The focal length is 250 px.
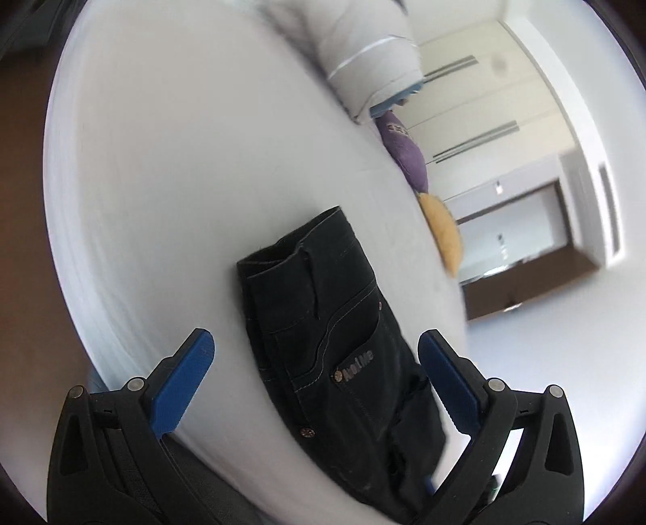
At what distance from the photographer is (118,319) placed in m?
0.094

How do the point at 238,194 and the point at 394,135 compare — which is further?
the point at 394,135

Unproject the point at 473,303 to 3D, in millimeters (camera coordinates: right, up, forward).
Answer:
(1630, -419, 2296)

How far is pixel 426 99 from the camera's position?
5.373 ft

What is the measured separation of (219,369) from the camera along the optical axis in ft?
0.436

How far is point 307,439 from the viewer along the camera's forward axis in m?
0.157

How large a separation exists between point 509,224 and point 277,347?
3.627 m

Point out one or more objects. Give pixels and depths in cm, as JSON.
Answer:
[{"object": "white bed", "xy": [194, 170], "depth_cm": 16.0}]

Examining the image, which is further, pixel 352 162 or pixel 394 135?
pixel 394 135

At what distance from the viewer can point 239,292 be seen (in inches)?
6.53

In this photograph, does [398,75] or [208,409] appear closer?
[208,409]

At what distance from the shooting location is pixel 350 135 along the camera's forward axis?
0.512 meters

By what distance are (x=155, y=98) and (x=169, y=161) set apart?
0.232 ft

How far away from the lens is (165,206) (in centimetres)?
13.5

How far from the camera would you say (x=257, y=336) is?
0.162 m

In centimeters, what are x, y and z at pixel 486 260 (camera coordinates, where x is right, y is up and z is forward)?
(234.8, 4.9, 298.5)

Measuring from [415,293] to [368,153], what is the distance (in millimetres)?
358

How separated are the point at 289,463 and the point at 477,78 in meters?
2.491
